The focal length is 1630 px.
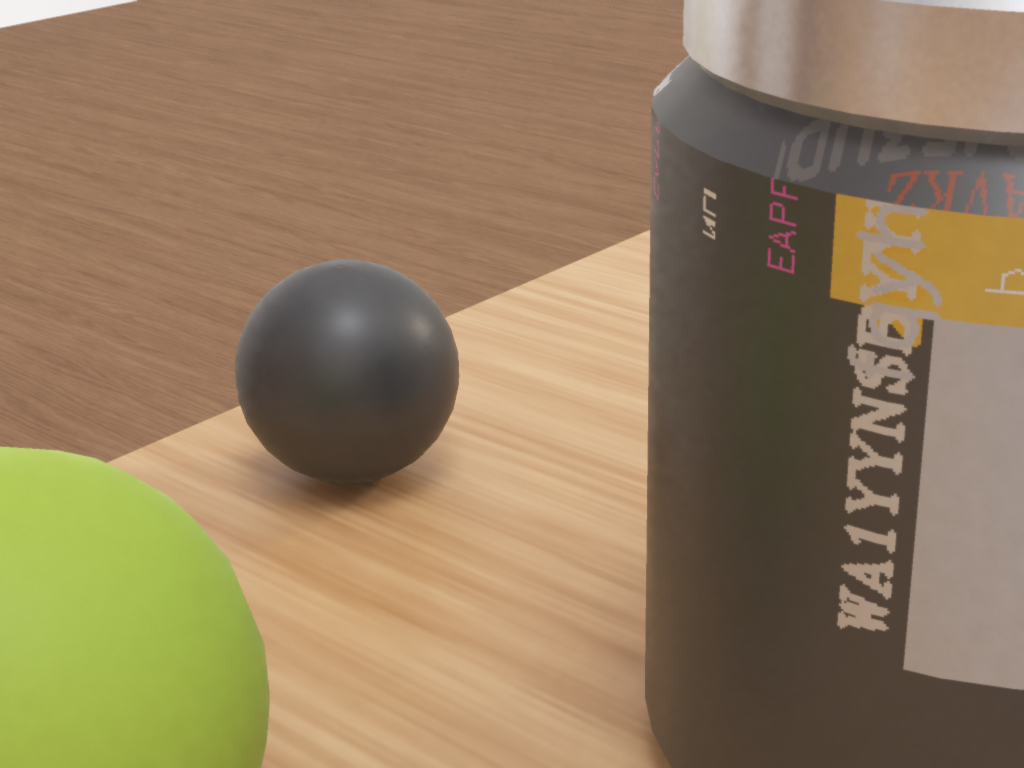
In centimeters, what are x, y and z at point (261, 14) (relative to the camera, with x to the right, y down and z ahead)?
(-76.5, -112.8, 497.5)

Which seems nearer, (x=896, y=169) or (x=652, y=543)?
(x=896, y=169)

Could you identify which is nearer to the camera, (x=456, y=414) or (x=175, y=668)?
(x=175, y=668)

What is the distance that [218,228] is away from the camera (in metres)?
3.106

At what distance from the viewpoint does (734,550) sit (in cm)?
18.2

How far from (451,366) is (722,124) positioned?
0.120 m

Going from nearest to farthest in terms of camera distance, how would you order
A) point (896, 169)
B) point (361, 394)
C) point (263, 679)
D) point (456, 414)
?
point (896, 169)
point (263, 679)
point (361, 394)
point (456, 414)

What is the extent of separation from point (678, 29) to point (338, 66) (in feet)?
3.282

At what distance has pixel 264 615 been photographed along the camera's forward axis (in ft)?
0.835

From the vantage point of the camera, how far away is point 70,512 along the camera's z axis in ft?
0.559

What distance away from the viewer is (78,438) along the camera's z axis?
2277 mm

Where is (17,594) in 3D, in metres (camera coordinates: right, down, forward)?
(-0.049, 0.021, 0.160)

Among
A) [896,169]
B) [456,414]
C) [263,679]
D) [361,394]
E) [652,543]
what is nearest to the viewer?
[896,169]

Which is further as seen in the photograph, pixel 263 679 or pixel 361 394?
pixel 361 394

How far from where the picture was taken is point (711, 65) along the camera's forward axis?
17.3 centimetres

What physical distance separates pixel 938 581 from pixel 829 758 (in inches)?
1.09

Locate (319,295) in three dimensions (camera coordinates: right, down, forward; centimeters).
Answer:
(-3.3, -1.5, 27.6)

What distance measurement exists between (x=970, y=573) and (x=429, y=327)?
13.4 cm

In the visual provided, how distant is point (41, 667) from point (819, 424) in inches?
3.19

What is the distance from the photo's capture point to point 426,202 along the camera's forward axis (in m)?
3.223

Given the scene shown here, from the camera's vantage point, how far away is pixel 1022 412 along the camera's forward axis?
15.6cm

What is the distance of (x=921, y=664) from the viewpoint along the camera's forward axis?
171 millimetres

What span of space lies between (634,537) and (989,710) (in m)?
0.108
